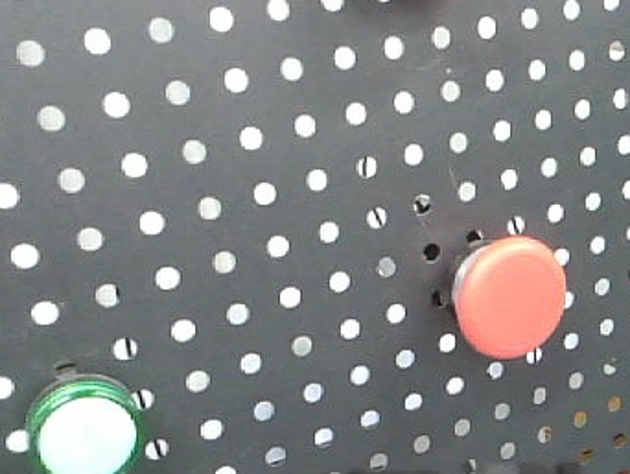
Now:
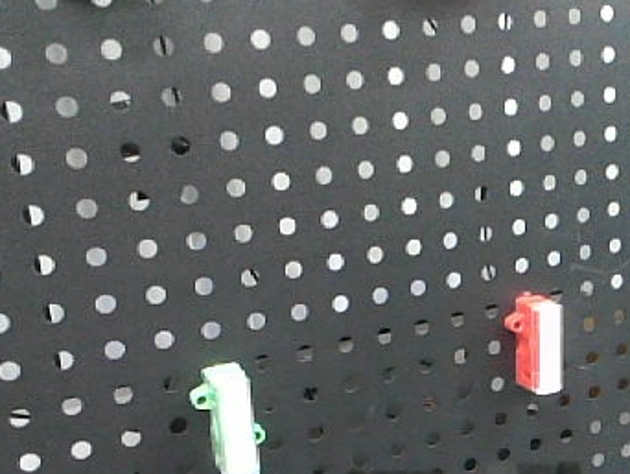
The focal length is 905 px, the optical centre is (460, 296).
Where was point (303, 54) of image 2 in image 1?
[322, 452]
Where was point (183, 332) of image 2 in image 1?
out of view
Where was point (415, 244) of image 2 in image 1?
out of view
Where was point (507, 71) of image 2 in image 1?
[539, 397]
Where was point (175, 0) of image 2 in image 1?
[181, 444]
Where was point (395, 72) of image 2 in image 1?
[421, 436]
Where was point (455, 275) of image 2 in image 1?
out of view
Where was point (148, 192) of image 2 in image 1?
out of view
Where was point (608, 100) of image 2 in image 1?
out of view
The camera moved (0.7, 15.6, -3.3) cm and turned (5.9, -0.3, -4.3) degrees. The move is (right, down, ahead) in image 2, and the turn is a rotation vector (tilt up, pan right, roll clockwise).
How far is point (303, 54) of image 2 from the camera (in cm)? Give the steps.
In image 1: (322, 452)
Lens distortion: small
Without the rotation = (322, 452) rotated by (-5.9, 0.3, 4.3) degrees = (309, 539)
Shift in y = 539 - 54 = 485 px
Pixels from centre = 539 - 296 = 243 px
Depth = (focal length * move down - pixels from centre * move ahead) / shift = (905 * 15.6 - 243 * (-3.3)) / 485 = (14118 - (-801.9)) / 485 = 14919.9 / 485 = 30.8 cm
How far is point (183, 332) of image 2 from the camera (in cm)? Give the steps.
In image 1: out of view, so can't triangulate
Depth by eye ≈ 30.9 cm
